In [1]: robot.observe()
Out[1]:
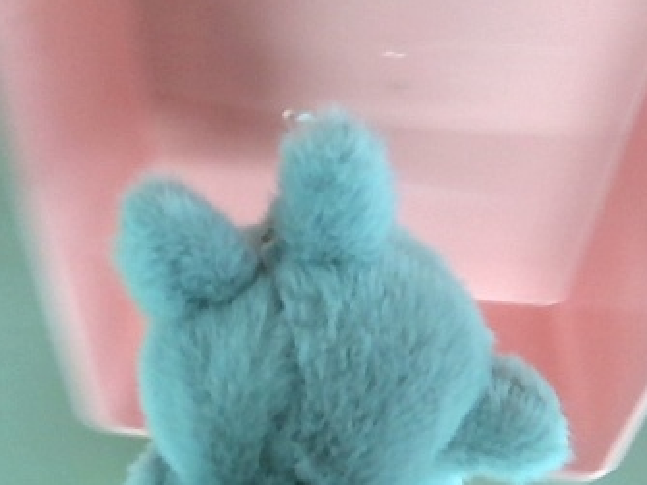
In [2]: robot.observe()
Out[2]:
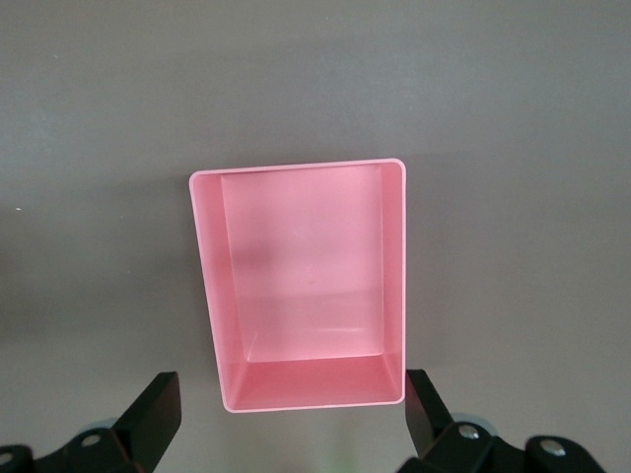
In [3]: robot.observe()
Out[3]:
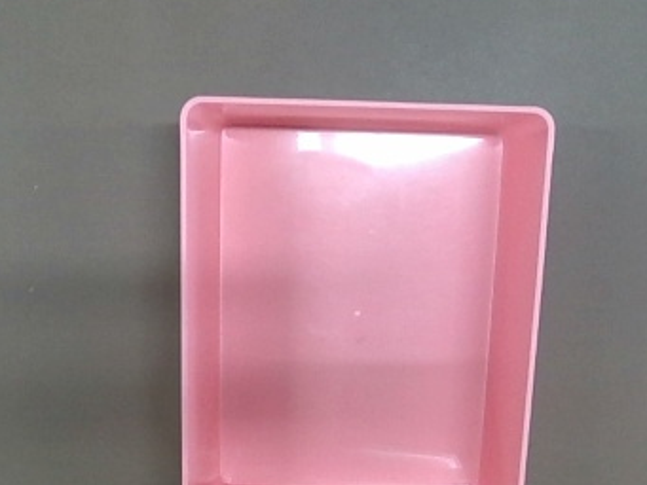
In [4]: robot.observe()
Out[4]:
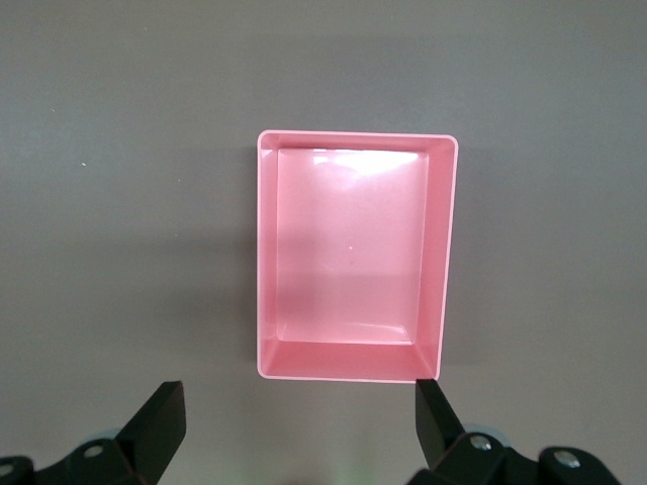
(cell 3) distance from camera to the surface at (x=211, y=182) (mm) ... 553
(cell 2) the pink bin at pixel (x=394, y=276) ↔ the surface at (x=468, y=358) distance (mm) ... 224
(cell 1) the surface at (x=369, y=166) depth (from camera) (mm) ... 137
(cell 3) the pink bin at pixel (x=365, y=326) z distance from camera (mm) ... 592
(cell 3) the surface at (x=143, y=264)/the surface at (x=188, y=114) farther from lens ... surface at (x=143, y=264)
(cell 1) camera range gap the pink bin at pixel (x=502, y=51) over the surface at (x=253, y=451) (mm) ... 190
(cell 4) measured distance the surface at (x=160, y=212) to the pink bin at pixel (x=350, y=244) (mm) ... 289
